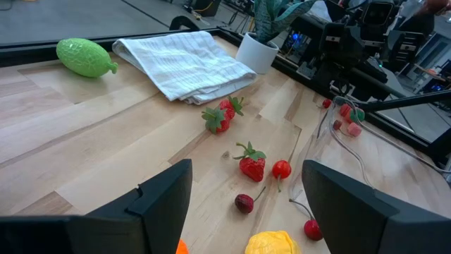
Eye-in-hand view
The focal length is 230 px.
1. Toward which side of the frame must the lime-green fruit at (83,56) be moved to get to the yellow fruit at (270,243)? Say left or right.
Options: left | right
right
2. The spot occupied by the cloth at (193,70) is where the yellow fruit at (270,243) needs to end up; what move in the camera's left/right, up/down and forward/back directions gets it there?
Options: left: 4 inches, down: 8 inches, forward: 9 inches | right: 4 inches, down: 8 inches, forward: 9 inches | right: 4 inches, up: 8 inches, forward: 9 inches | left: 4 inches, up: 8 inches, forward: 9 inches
left: 4 inches, up: 8 inches, forward: 9 inches
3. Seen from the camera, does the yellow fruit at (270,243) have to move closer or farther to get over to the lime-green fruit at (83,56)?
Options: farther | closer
farther
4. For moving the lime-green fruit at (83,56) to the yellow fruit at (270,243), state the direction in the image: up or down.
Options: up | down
down
